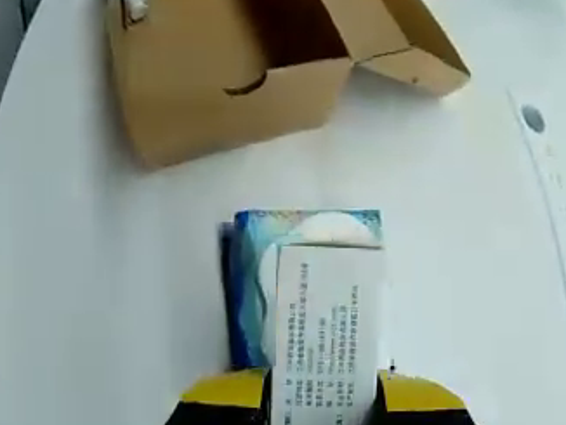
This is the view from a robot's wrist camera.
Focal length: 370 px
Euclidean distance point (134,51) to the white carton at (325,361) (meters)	0.322
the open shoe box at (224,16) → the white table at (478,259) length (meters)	0.340
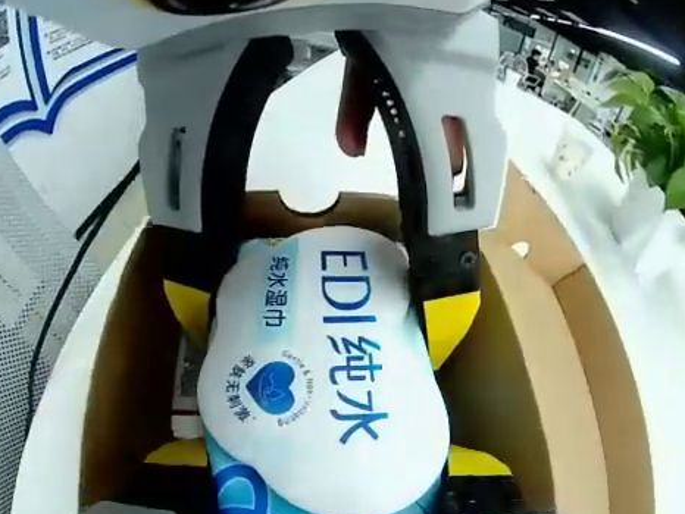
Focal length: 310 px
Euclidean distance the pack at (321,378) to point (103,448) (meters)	0.082
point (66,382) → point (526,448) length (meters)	0.262
